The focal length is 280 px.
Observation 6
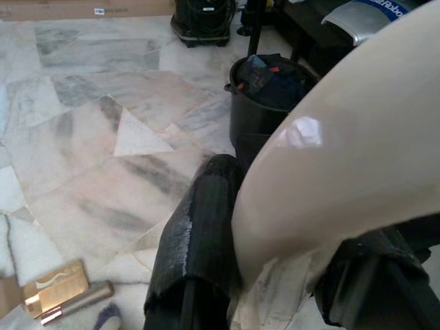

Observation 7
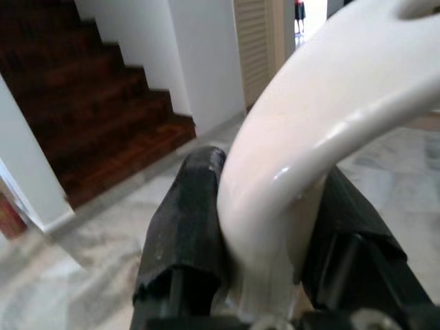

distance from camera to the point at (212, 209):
68mm
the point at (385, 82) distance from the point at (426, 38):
14mm
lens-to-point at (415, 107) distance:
65mm
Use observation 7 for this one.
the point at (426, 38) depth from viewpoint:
66mm
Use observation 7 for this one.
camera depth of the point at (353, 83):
69mm
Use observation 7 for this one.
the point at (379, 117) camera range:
67mm
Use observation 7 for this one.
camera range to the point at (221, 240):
67mm
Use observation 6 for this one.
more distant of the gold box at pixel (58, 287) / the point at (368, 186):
the gold box at pixel (58, 287)
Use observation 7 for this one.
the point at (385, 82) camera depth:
64mm
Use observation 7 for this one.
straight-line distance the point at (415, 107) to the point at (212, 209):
53mm
